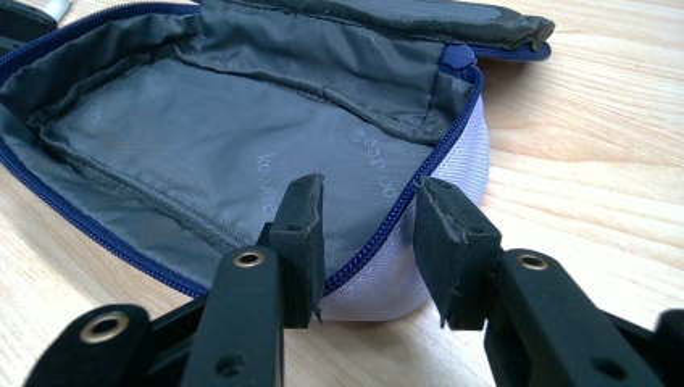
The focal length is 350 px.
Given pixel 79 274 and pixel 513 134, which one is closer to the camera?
pixel 79 274

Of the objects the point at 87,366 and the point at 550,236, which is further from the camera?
the point at 550,236

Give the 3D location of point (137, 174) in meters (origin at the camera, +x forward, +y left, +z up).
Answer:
(0.157, 0.091, 0.008)

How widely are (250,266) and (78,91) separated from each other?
0.601ft

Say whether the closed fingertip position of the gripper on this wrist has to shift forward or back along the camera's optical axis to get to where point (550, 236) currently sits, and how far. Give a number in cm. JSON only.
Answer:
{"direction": "forward", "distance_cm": 2.5}

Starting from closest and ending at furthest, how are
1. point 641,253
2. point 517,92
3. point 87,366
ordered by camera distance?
1. point 87,366
2. point 641,253
3. point 517,92

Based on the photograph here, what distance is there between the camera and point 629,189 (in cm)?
14.7

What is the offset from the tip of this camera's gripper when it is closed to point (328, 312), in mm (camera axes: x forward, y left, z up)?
(-18, 12, -25)

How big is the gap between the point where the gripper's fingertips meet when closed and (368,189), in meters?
0.03

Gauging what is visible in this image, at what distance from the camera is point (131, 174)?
15.7cm

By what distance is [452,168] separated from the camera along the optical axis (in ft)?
0.32

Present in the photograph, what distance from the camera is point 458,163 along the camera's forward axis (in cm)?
10.0

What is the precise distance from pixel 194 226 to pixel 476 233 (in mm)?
105

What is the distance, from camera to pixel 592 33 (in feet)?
0.71

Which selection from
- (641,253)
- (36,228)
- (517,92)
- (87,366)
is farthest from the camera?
(517,92)

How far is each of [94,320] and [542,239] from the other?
144mm

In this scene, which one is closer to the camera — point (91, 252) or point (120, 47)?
point (91, 252)

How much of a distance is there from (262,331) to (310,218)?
0.03 meters

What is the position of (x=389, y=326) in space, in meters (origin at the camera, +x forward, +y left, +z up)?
(0.122, -0.017, -0.046)

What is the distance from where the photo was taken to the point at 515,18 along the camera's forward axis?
6.25 inches

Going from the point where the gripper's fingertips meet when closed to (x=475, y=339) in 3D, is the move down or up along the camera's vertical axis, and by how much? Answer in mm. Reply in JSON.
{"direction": "down", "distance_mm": 43}

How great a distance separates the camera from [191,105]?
0.613ft

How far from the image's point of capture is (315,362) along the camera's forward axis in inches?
4.59

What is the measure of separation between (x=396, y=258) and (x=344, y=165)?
0.226 ft

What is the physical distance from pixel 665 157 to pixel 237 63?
0.22 m

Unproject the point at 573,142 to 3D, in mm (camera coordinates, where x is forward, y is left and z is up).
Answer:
(165, -110, 24)

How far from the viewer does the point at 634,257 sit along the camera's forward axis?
130 mm
